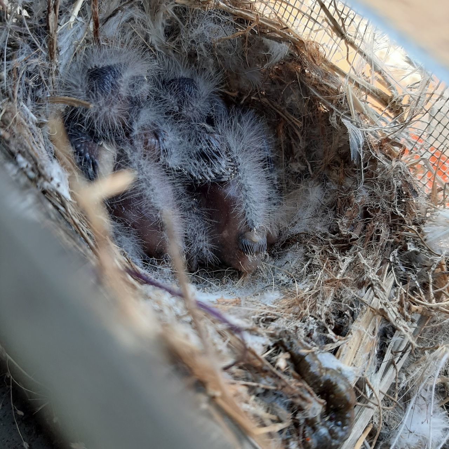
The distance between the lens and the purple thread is 145 mm.
